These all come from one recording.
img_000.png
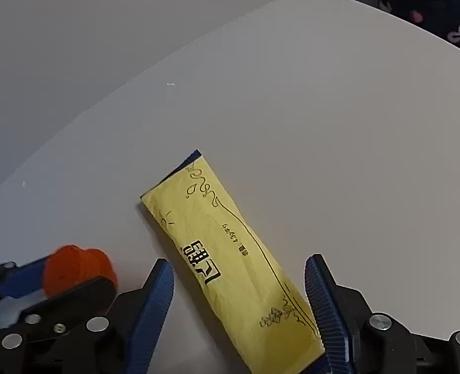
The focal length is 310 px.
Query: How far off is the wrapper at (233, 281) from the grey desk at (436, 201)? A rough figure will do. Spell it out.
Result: one hundred twelve millimetres
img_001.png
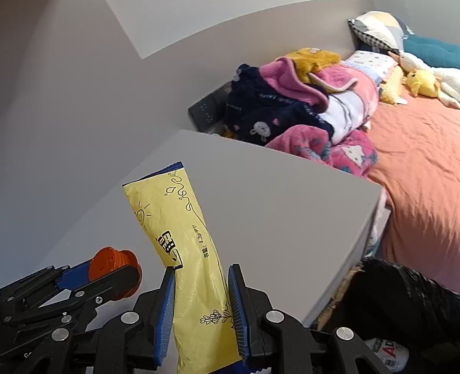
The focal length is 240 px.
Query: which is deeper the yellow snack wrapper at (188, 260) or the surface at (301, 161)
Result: the surface at (301, 161)
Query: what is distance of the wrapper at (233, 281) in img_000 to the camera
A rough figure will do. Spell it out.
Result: one hundred twenty-seven millimetres
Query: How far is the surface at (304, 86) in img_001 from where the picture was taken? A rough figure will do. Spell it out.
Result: four hundred seventy-three millimetres
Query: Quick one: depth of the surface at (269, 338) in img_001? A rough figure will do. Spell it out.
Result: sixty-six millimetres
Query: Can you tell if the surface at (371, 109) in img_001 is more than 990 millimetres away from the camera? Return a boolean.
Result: false
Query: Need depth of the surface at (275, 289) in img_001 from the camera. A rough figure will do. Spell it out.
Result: two hundred thirty-two millimetres
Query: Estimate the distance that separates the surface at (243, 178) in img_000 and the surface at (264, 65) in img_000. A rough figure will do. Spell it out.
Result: one hundred fourteen millimetres
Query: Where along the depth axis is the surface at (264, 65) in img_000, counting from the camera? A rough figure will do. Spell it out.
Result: two hundred forty-one millimetres
